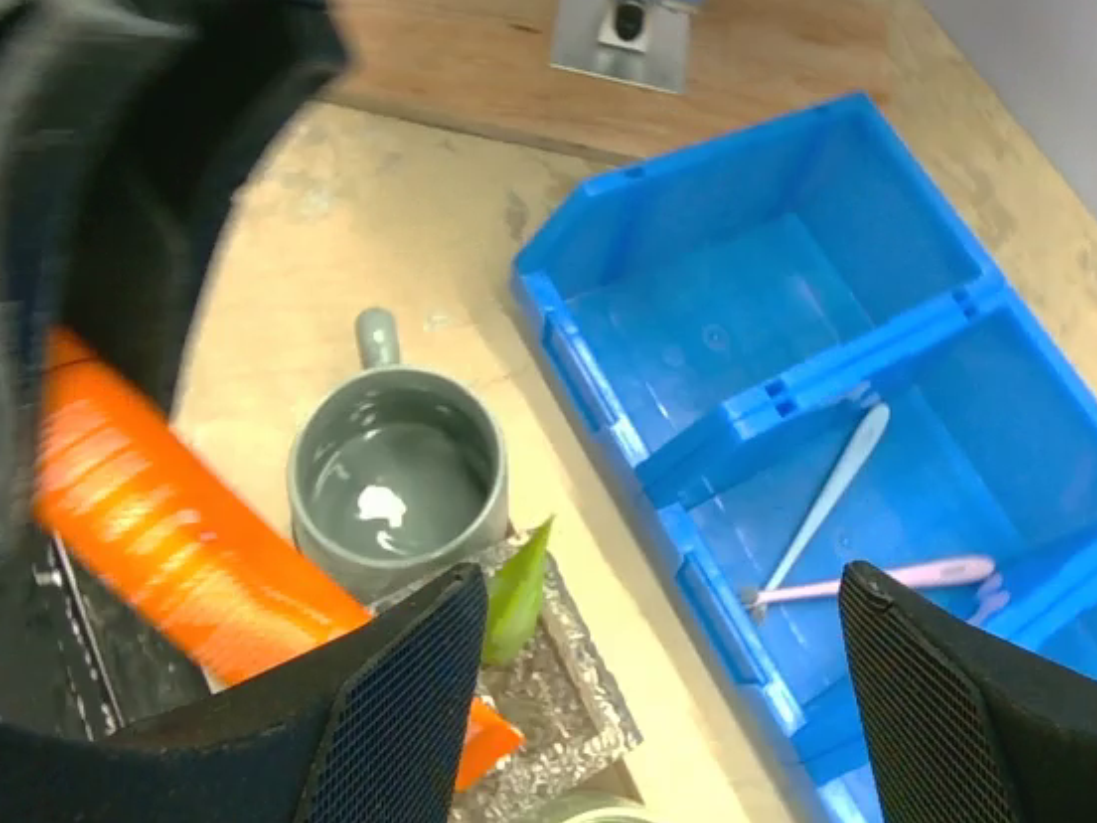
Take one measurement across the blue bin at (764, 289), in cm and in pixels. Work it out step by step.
Physical span ≈ 25.6 cm
Edges: (676, 605), (1066, 364)
Span in pixels = √((1066 - 676)² + (605 - 364)²) = 458 px
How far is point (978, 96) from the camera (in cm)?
74.2
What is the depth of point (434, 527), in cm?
43.2
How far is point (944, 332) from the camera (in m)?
0.48
